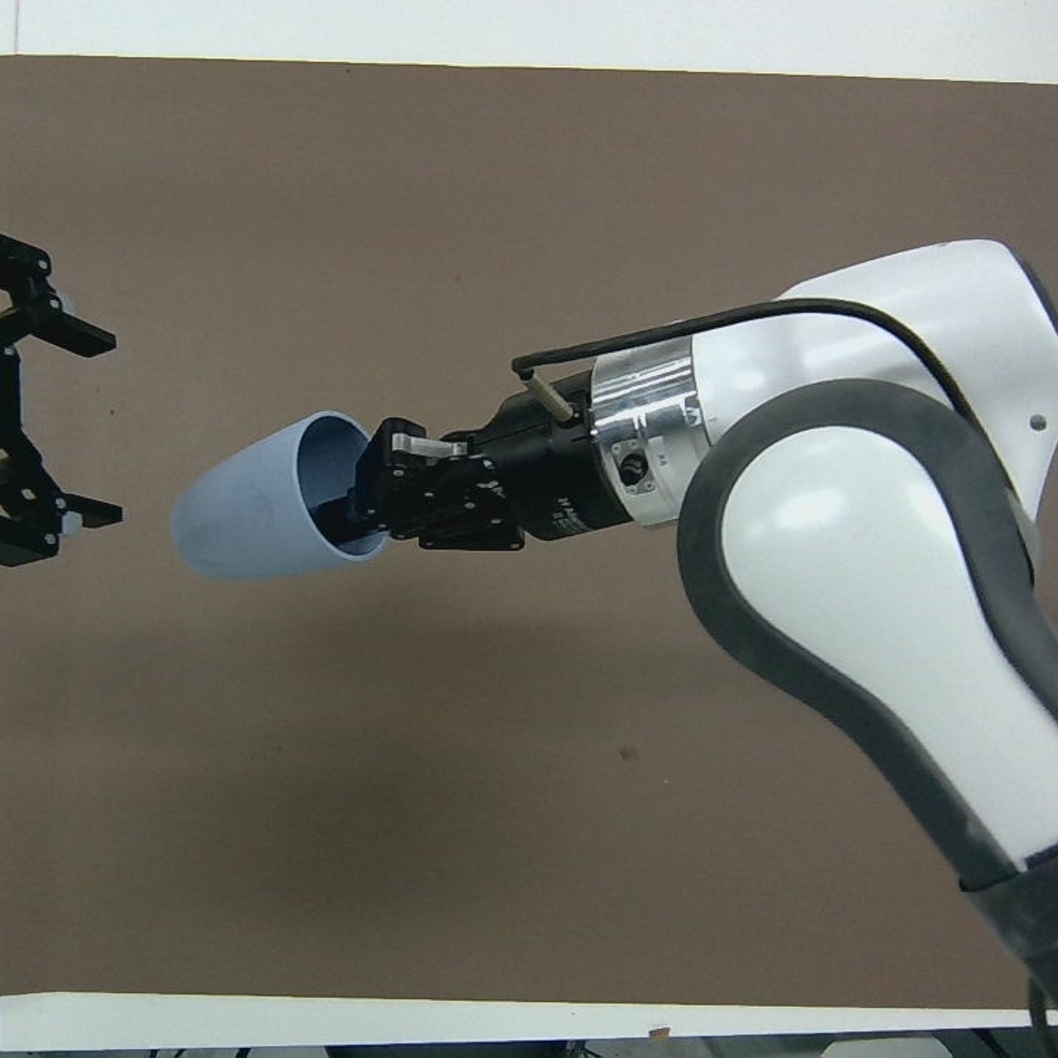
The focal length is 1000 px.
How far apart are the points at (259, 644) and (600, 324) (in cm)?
40.3
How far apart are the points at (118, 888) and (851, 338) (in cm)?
71.2
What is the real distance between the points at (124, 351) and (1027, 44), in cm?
84.5
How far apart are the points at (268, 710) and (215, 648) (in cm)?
6.9
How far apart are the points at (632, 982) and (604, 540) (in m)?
0.363
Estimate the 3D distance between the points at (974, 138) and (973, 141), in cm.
0.3
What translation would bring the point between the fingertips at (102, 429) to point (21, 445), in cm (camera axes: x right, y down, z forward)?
-1.0, 1.5, -7.4
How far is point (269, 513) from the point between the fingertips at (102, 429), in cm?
10.5
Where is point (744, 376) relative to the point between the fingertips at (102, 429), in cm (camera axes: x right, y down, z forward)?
29.9, -1.1, -10.9
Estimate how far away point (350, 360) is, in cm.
86.9
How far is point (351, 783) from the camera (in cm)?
83.6
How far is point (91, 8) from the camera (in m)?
0.890
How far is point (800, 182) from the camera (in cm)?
88.3
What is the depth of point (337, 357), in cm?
87.0
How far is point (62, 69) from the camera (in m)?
0.882
